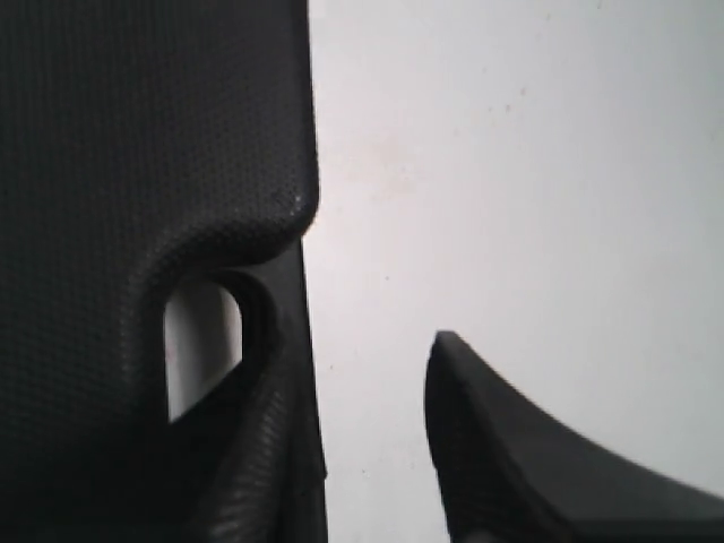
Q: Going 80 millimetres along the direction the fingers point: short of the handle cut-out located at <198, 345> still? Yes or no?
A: No.
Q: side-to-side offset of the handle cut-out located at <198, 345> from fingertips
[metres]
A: 0.049 metres left.
